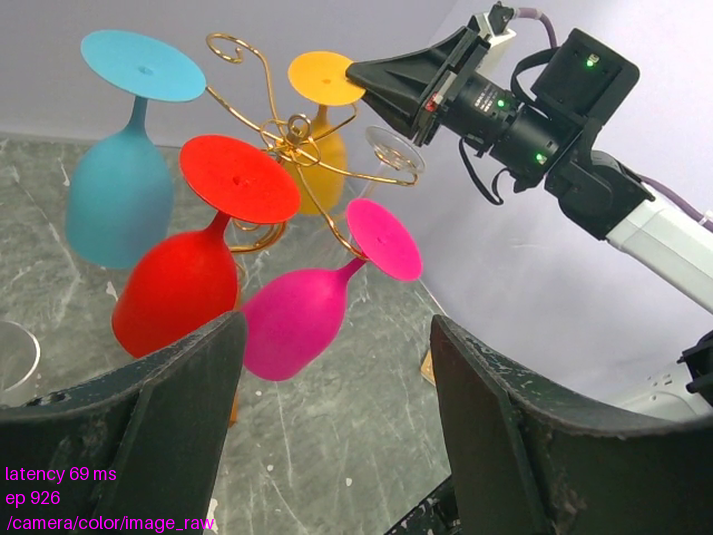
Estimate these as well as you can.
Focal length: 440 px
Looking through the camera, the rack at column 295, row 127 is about 361 mm away.
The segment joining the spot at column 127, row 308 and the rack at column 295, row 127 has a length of 191 mm.
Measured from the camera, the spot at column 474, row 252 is 922 mm away.
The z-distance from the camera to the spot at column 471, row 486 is 106 mm.
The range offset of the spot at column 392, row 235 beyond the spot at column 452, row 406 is 217 mm.
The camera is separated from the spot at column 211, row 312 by 312 mm.
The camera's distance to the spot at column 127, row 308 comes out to 308 mm.
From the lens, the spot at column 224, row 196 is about 243 mm away.
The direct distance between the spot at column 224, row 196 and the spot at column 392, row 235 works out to 141 mm.
